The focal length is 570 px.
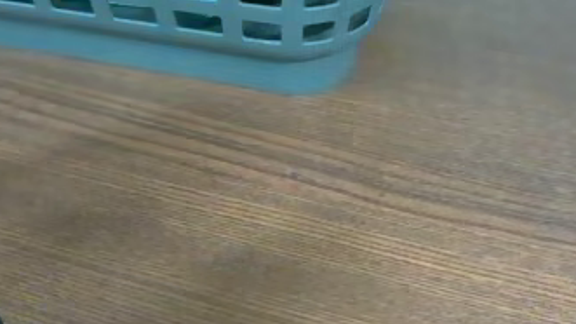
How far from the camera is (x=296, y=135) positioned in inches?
12.44

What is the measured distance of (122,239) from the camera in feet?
0.891

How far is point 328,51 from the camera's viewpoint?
1.000 ft

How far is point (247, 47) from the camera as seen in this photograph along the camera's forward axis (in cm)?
30.1

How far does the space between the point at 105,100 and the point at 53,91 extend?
34 mm

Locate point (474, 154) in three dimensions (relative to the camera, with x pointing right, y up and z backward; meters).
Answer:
(0.101, 0.004, -0.306)

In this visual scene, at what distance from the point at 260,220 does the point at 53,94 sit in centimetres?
15.5

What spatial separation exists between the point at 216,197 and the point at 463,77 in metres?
0.172

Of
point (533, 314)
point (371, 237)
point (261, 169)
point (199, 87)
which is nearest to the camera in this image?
point (533, 314)

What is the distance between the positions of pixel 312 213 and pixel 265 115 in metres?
0.072

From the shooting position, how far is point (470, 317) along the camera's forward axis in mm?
246

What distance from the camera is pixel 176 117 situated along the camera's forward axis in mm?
324

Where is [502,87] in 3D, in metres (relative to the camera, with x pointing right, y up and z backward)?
(0.130, 0.045, -0.341)

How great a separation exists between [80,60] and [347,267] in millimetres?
217

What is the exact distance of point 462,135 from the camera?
316mm

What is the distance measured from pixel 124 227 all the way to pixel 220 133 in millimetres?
75

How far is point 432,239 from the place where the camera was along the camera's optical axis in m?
0.272

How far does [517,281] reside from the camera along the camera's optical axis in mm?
257

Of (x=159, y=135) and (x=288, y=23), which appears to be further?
(x=159, y=135)

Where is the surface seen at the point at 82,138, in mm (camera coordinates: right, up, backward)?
(-114, 13, -314)

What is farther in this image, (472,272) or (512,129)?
(512,129)

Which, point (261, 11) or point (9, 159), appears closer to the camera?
point (261, 11)

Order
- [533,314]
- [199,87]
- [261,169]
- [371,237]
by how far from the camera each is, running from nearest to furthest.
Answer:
1. [533,314]
2. [371,237]
3. [261,169]
4. [199,87]
